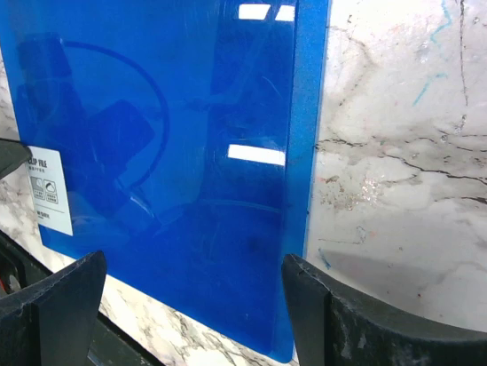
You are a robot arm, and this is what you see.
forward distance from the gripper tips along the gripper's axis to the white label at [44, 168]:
13.8 cm
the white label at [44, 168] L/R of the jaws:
left
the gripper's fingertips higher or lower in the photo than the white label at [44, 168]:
lower
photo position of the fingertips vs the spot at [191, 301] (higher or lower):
higher
